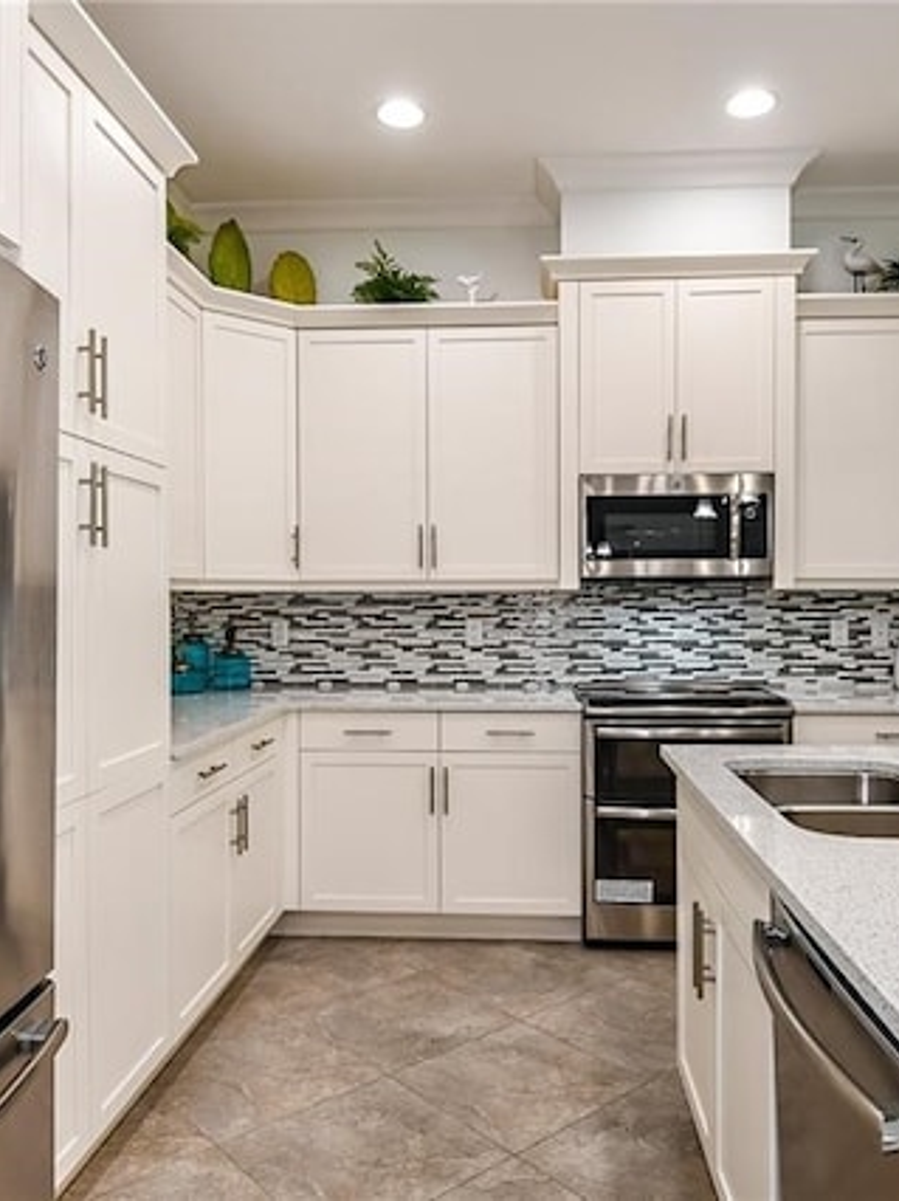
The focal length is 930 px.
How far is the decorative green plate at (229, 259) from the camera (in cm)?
356.7
